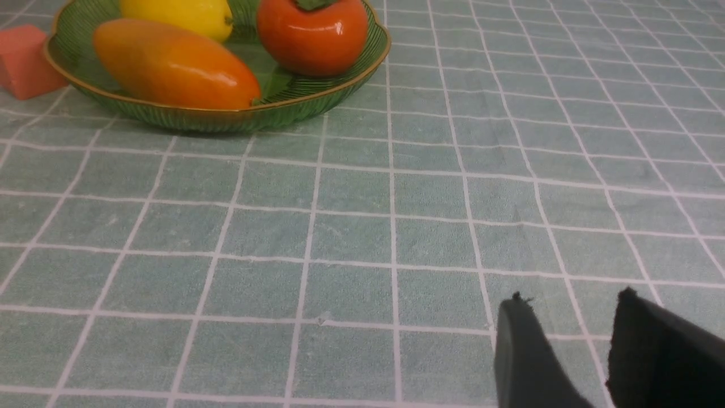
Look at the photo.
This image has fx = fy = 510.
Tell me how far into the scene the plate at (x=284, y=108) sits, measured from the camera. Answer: roughly 326 mm
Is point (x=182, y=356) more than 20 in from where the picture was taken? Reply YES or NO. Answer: NO
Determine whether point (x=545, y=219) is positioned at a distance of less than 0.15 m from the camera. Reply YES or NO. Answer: NO
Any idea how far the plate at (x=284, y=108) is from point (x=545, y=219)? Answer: roughly 178 mm
